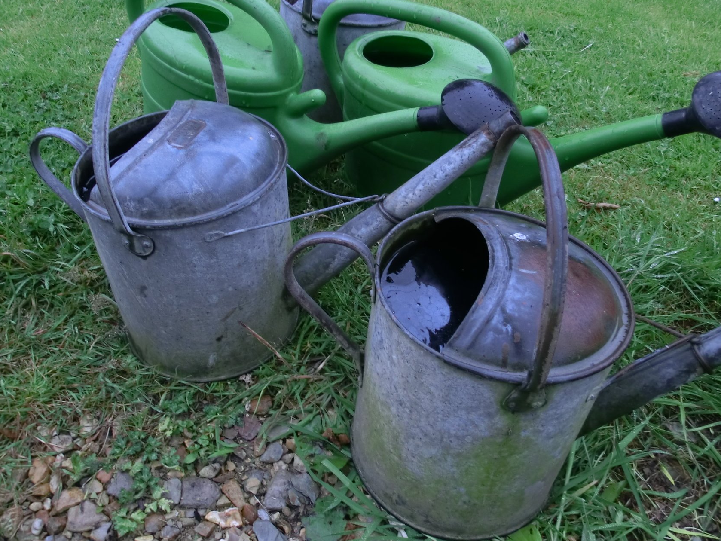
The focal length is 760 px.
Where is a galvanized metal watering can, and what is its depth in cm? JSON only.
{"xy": [180, 219], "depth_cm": 80.9}
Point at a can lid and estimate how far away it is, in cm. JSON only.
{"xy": [195, 165], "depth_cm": 82.5}
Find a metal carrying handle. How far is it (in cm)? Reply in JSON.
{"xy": [552, 252], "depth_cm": 60.1}
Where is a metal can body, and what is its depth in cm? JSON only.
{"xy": [199, 280], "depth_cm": 87.0}
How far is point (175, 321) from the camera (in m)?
0.909
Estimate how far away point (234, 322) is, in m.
0.939
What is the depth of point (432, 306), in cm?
78.4
